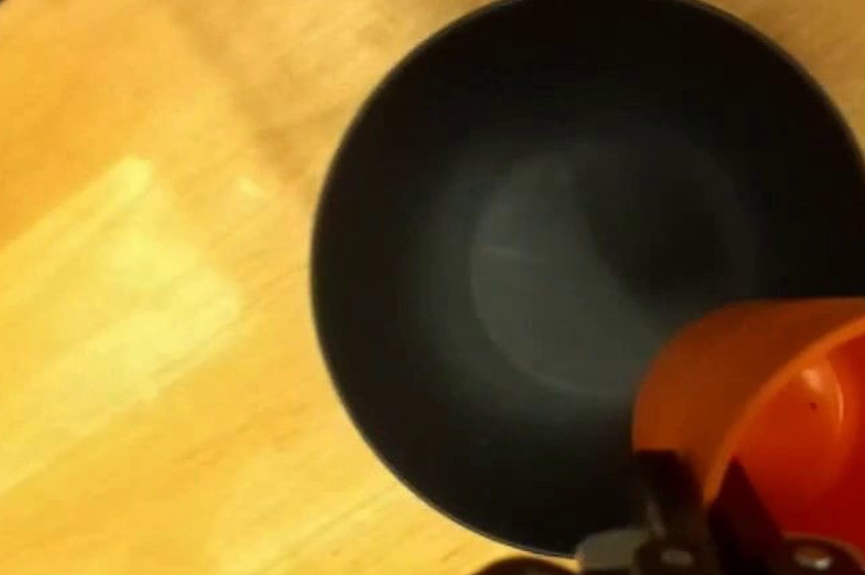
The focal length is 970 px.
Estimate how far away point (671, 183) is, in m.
0.34
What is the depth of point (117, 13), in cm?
35.6
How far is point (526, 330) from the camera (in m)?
0.36
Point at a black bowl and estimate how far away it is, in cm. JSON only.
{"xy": [602, 179], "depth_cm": 34.5}
